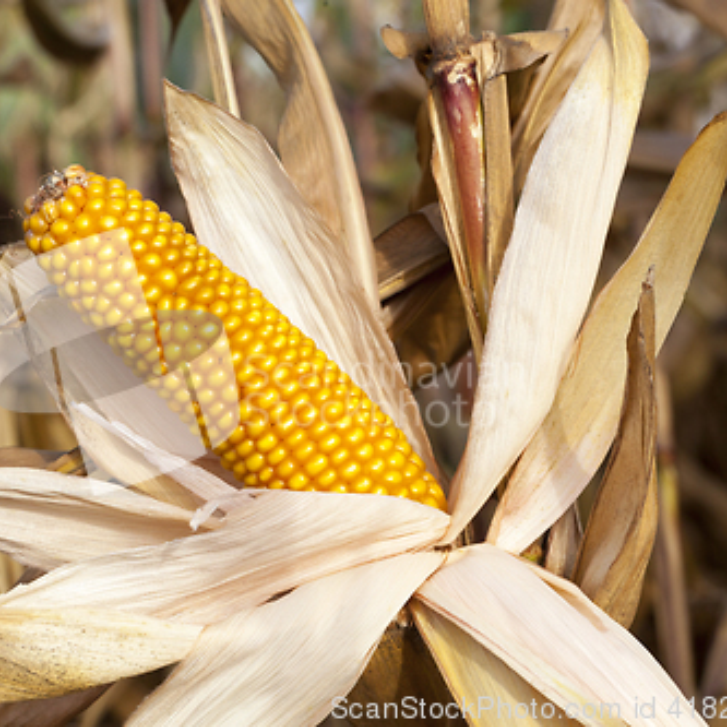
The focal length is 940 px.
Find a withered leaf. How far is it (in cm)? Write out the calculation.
Pixel: (627, 485)
Edge pixels: (610, 612), (649, 284)
Span in pixels = sqrt((649 - 610)^2 + (612 - 284)^2) = 330 px
True span ≈ 10.5 cm
Distance = focal length * true span / span in pixels = 940 * 10.5 / 330 = 29.9 cm
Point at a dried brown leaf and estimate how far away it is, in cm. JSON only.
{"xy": [605, 346], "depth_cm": 31.2}
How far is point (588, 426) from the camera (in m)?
0.31
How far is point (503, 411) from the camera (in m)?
0.30
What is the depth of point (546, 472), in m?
0.32
